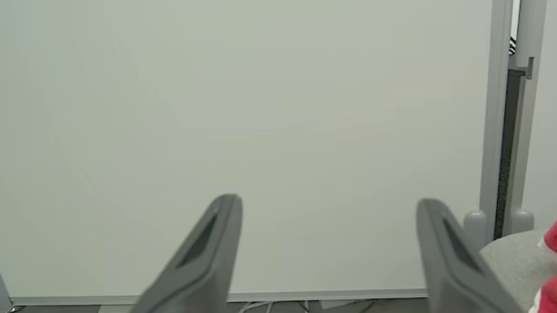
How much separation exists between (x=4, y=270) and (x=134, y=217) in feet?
1.062

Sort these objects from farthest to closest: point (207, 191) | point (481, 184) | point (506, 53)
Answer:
1. point (207, 191)
2. point (481, 184)
3. point (506, 53)

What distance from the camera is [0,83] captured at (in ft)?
2.635

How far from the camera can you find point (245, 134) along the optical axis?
76.4cm

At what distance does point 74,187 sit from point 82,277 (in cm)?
19.9

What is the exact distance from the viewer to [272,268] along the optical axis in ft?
2.775

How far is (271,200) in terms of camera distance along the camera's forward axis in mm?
798

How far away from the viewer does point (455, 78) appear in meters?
0.678

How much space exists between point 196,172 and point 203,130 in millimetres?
80

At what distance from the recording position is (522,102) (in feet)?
2.200

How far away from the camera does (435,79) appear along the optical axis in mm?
683

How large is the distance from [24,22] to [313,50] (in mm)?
461

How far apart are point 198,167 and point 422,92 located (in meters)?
0.401

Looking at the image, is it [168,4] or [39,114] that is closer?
[168,4]

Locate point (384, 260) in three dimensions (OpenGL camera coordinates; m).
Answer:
(0.197, -0.195, -0.804)

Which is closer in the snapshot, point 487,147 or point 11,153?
point 487,147

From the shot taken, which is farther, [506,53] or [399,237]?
[399,237]

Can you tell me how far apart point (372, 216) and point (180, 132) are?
0.362 m

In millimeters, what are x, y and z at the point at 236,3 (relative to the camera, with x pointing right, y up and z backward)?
(-61, 230, -696)

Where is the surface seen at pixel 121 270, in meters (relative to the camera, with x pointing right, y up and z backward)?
(-0.308, -0.226, -0.900)

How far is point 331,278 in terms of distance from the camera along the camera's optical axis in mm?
834

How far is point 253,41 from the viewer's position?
71.1 centimetres

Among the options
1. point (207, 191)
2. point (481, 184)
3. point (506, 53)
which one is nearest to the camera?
point (506, 53)
